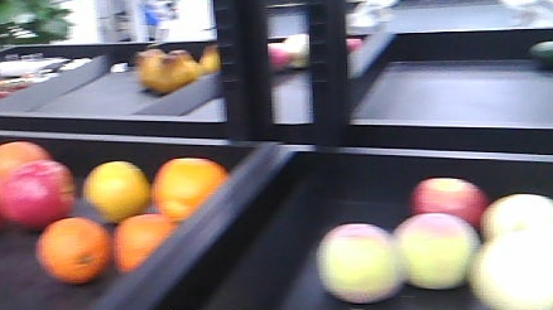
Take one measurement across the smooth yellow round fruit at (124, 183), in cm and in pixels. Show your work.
Actual size: about 8.0 cm
Edge pixels: (98, 210), (140, 168)
Size in the image = sqrt((140 - 98)^2 + (210 - 168)^2) = 59 px
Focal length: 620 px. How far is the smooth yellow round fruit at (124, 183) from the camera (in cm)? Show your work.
Depth = focal length * actual size / size in the image = 620 * 8.0 / 59 = 84.1 cm
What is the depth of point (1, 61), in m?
1.99
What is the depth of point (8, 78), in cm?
184.9
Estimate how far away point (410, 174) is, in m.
0.81
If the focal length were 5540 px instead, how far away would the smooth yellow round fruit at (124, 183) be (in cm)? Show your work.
Depth = focal length * actual size / size in the image = 5540 * 8.0 / 59 = 751.2 cm
